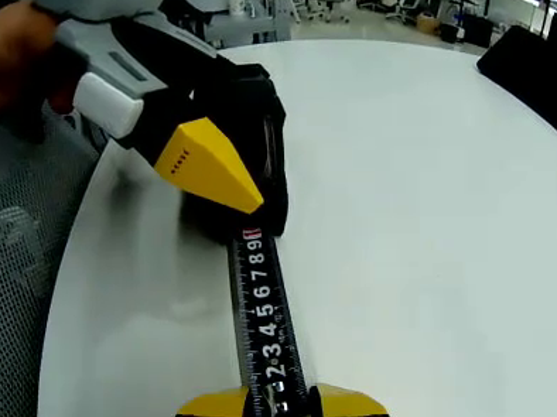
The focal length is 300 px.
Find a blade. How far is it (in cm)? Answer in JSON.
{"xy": [262, 315], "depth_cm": 13.5}
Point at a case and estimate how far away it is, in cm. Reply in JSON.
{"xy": [259, 140], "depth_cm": 13.9}
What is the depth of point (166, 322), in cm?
14.6
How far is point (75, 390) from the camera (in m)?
0.123
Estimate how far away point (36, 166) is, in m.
0.186
